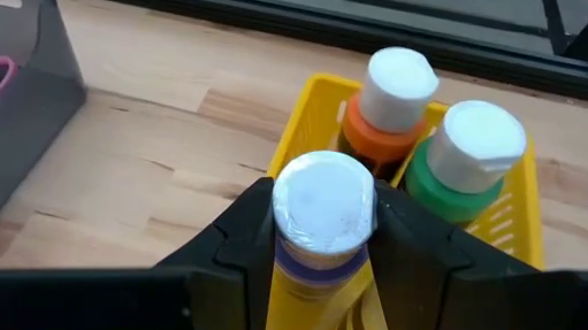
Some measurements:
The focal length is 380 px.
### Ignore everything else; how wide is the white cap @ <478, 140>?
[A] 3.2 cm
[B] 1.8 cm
[A] 3.2 cm

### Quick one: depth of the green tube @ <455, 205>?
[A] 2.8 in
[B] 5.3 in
[B] 5.3 in

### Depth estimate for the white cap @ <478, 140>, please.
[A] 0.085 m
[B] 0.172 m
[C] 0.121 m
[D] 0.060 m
[C] 0.121 m

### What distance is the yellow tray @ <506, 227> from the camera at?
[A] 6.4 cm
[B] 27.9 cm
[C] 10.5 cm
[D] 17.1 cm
[D] 17.1 cm

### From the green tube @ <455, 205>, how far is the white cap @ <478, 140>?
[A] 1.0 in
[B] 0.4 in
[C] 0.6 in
[A] 1.0 in

